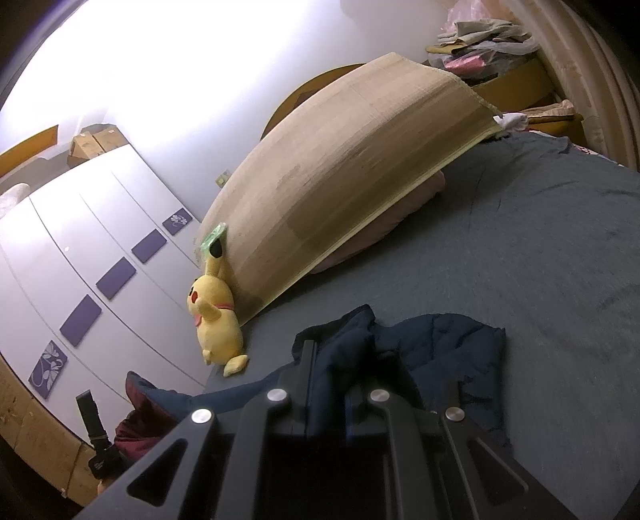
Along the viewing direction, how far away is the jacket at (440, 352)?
The camera is separated from the jacket at (440, 352) by 279 mm.
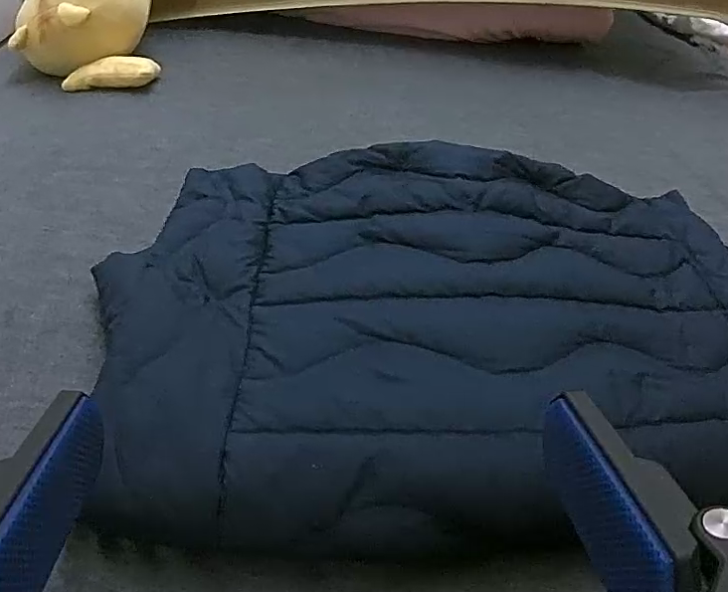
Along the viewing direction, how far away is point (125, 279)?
The camera is separated from point (125, 279) by 394 mm.
